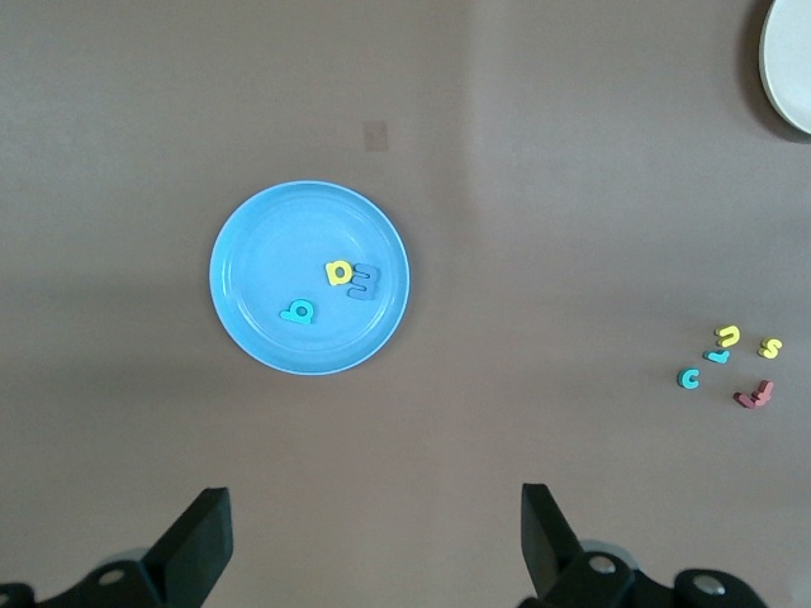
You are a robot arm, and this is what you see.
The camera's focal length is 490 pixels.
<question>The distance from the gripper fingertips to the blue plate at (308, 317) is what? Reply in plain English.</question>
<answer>The Euclidean distance from the gripper fingertips to the blue plate at (308, 317) is 14.5 in.</answer>
